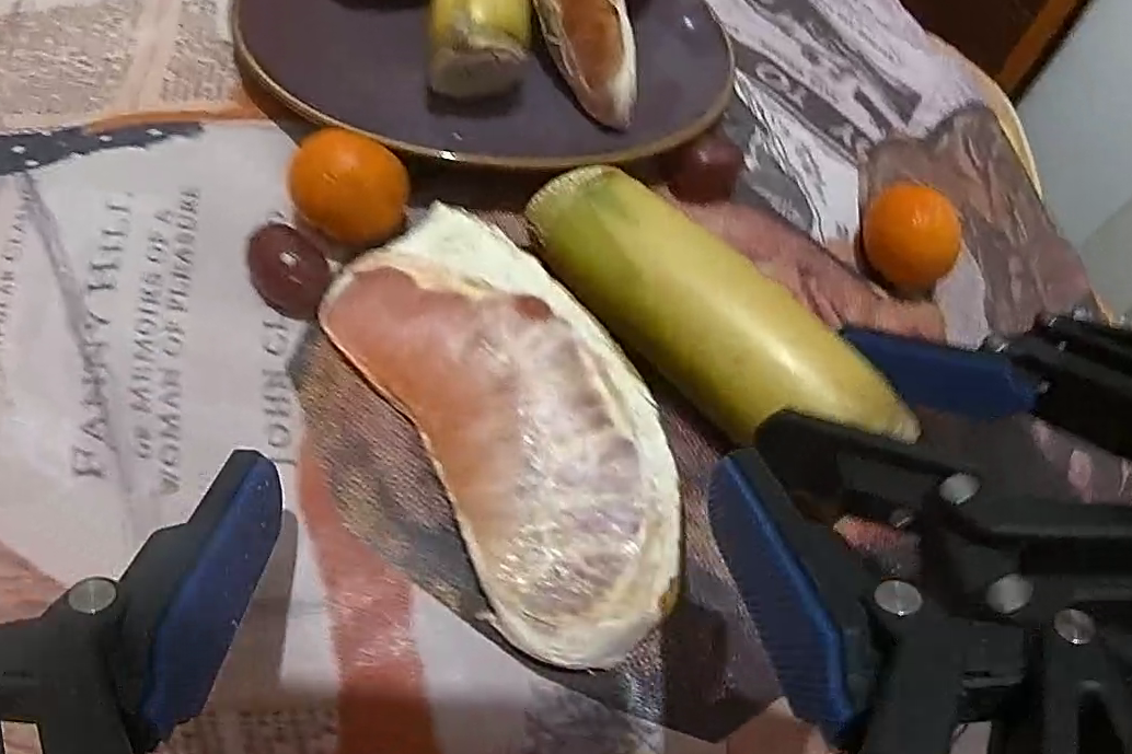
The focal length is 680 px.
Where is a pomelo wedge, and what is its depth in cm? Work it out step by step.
Location: (507, 432)
Edges: (443, 484), (634, 373)
Size in the image = sqrt((634 - 443)^2 + (484 - 373)^2) = 221 px
Real size: about 4.9 cm
Distance from the camera = focal length * real size / size in the image = 680 * 4.9 / 221 = 15.1 cm
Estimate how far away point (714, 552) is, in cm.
14.3
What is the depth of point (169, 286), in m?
0.16
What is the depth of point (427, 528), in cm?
13.9
